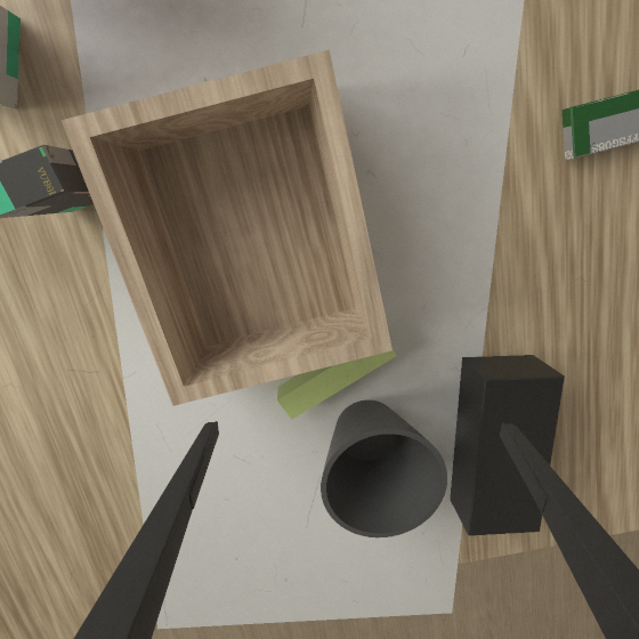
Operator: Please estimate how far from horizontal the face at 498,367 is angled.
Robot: 90°
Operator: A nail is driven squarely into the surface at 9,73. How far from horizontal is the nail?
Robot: 0°
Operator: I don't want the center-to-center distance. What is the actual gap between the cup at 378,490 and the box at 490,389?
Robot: 1.2 inches
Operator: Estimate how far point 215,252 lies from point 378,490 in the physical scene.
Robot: 6.9 inches
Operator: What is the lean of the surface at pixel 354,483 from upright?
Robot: 13°
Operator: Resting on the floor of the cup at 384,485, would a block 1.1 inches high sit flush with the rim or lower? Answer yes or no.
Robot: yes
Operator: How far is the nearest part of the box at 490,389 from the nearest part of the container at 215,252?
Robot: 2.7 inches
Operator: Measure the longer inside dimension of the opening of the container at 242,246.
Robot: 4.5 inches
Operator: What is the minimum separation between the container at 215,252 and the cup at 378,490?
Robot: 1.7 inches
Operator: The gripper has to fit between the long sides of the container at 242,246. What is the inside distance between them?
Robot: 3.6 inches
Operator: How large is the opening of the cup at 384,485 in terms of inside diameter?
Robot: 2.5 inches
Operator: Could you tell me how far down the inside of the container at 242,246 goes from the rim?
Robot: 2.3 inches
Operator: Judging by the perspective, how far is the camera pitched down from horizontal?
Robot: 73°
